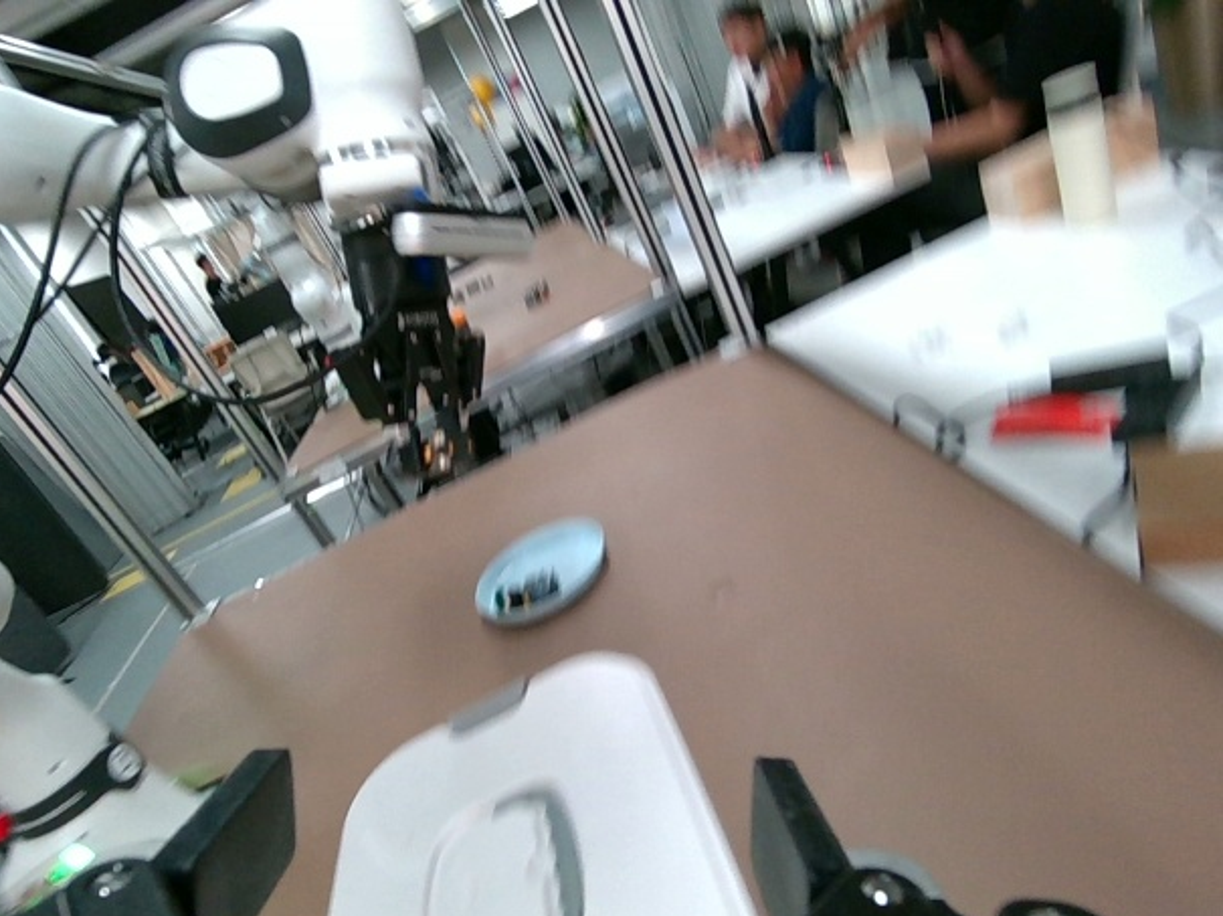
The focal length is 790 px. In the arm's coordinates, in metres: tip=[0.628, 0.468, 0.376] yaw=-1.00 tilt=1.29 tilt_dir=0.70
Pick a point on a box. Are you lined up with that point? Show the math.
Box: pixel (514, 870)
Spot straight below the gripper: below the picture
Offset right in the picture: about -0.120 m
Offset up in the picture: about 0.177 m
Picture right, in the arm's axes = (cos(yaw), sin(yaw)) = (cos(-1.00), sin(-1.00)) = (0.540, -0.841)
Picture up, in the arm's axes = (-sin(yaw), cos(yaw)) = (0.841, 0.540)
Move = offset right * picture right + offset up * picture up = -0.120 * (0.540, -0.841) + 0.177 * (0.841, 0.540) = (0.084, 0.197) m
New position = tip + move = (0.628, 0.468) + (0.084, 0.197) = (0.712, 0.665) m
Distance to move = sqrt(0.084^2 + 0.197^2) = 0.214 m
Lined up (within 0.02 m)? 0.214 >= 0.02, so no
